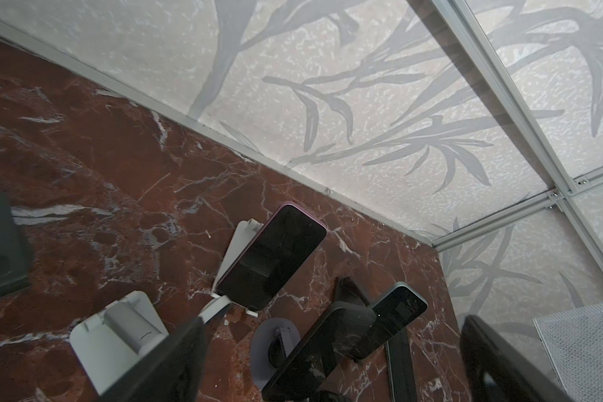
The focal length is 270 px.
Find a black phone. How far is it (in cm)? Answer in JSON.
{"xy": [396, 348], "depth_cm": 53.4}
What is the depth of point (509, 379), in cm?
6.9
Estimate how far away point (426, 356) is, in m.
0.601
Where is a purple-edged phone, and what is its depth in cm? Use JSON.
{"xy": [290, 235], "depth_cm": 33.1}
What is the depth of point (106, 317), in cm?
25.7
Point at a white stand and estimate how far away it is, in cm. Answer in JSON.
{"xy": [244, 231], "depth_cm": 42.1}
